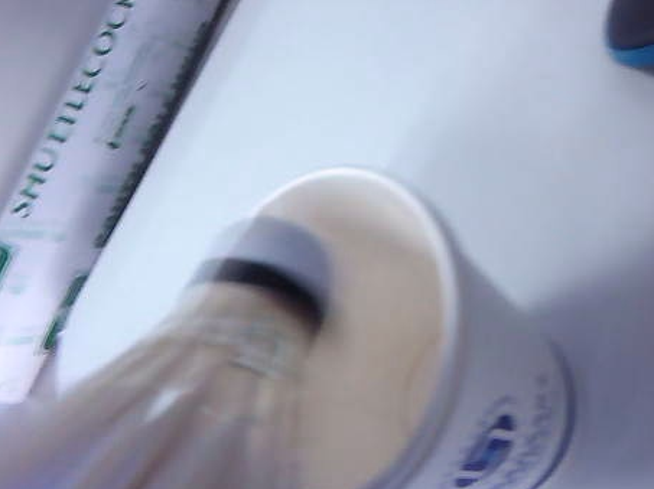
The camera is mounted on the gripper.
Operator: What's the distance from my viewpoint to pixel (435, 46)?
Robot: 280 millimeters
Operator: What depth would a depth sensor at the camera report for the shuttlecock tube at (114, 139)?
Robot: 474 millimeters
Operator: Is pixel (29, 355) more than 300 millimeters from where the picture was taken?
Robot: Yes
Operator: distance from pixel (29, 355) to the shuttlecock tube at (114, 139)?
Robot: 162 millimeters
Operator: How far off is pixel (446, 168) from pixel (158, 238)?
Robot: 174 millimeters
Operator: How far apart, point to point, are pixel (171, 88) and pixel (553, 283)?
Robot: 373 millimeters
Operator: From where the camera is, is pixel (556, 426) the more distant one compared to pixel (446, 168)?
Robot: No
